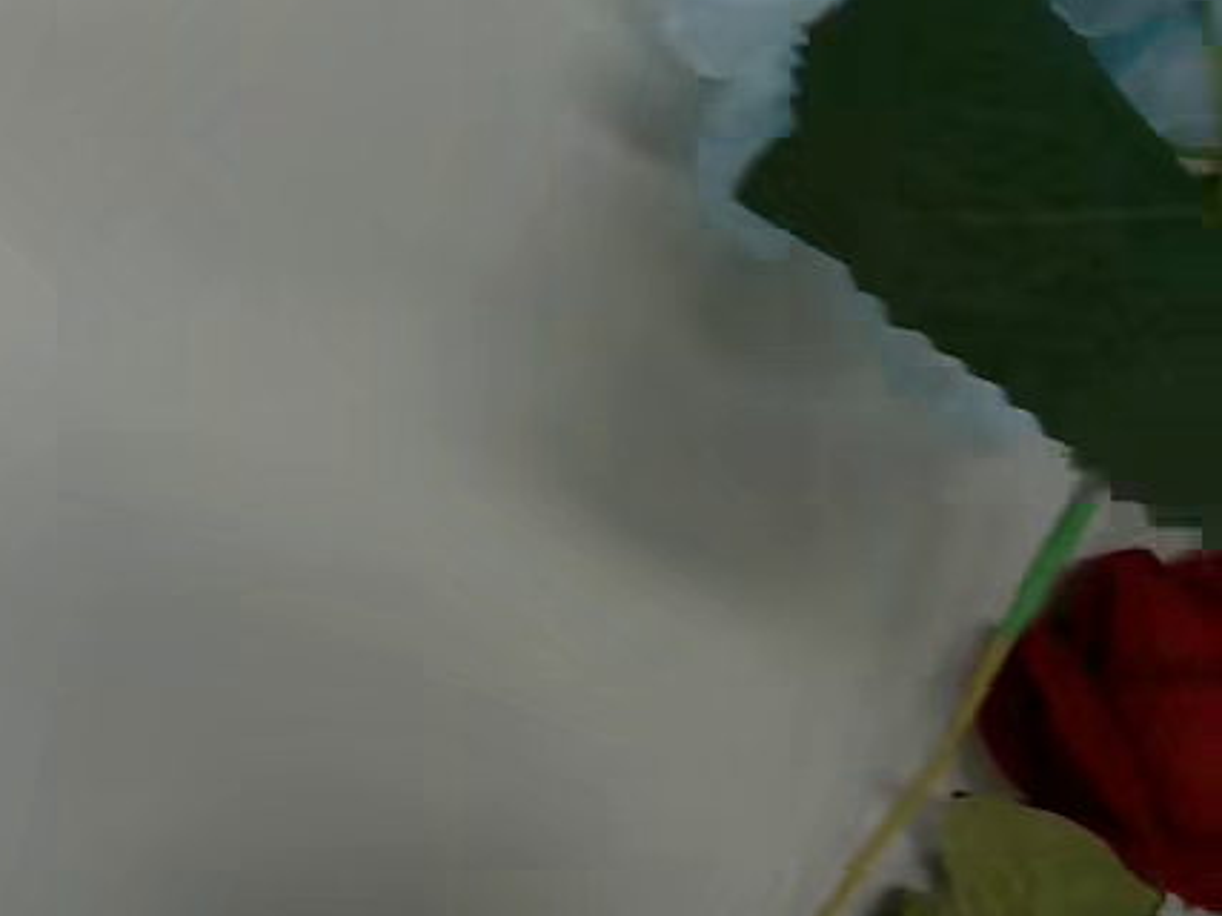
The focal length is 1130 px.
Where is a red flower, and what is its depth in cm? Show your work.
Location: (1134, 705)
Edges: (1114, 556), (1114, 848)
Apparent size = 848 - 556 = 292 px
True size ~ 5.8 cm
Distance = focal length * true size / apparent size = 1130 * 5.8 / 292 = 22.4 cm
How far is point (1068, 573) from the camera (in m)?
0.244
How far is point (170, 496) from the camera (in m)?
0.194
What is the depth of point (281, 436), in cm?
19.5
